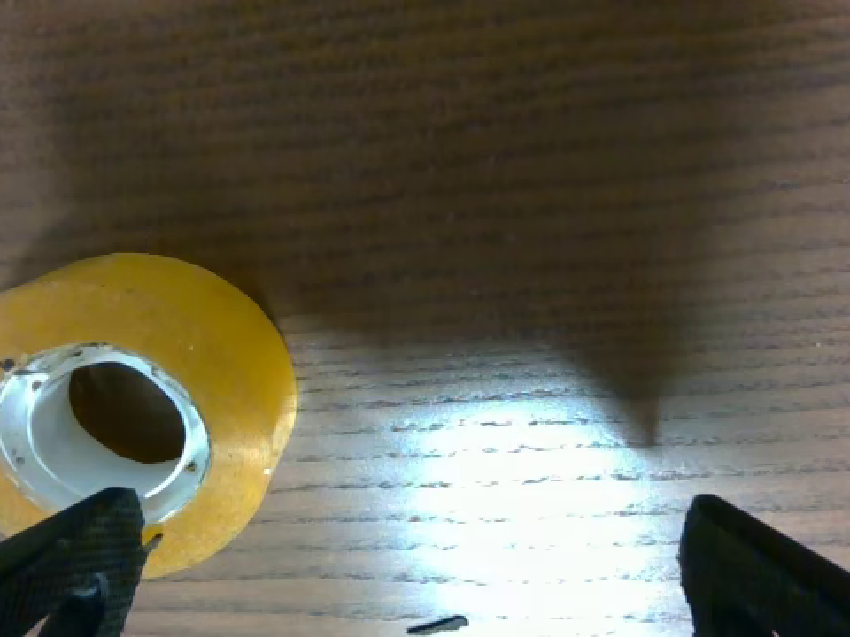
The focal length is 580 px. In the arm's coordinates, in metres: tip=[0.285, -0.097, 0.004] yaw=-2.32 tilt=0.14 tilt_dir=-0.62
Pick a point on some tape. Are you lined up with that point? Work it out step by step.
Tape: pixel (114, 383)
Going straight down, the gripper lands at: (404, 466)
Offset right in the image: about -0.055 m
Offset up in the image: about 0.016 m
Image right, in the arm's axes = (cos(yaw), sin(yaw)) = (cos(-2.32), sin(-2.32)) = (-0.681, -0.732)
Image up, in the arm's axes = (-sin(yaw), cos(yaw)) = (0.732, -0.681)
Move = offset right * image right + offset up * image up = -0.055 * (-0.681, -0.732) + 0.016 * (0.732, -0.681) = (0.049, 0.029) m
New position = tip + move = (0.285, -0.097) + (0.049, 0.029) = (0.334, -0.068) m
Length of the move = sqrt(0.049^2 + 0.029^2) = 0.057 m
Lined up (within 0.02 m)? 0.057 >= 0.02, so no
